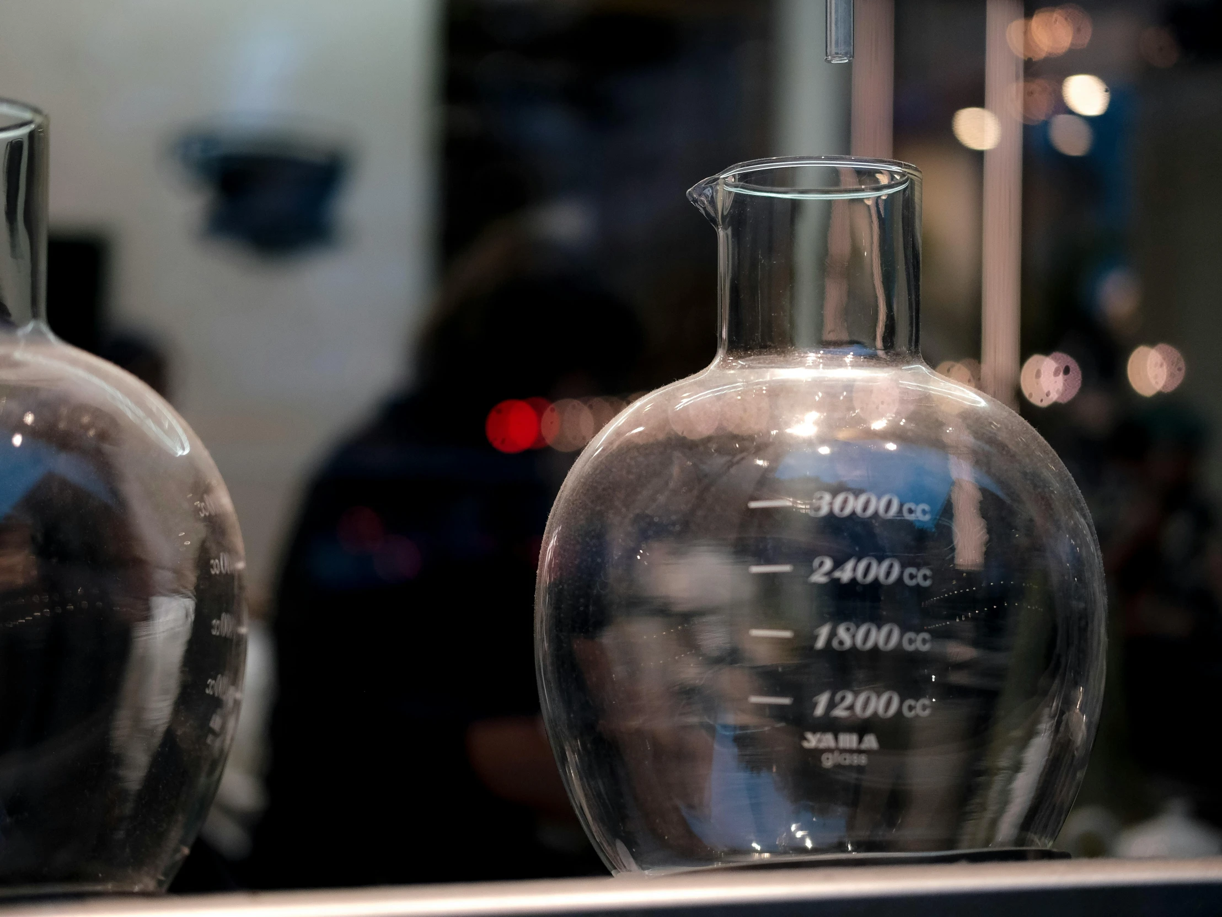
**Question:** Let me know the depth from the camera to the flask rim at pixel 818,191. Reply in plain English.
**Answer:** Close to 65.6 centimetres.

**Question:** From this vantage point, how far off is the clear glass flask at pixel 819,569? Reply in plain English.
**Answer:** Roughly 59.0 centimetres.

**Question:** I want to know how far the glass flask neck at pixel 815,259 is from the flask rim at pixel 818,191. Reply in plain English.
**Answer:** Around 2.3 centimetres.

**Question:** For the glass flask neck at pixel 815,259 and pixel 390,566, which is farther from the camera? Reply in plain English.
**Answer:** That would be pixel 390,566.

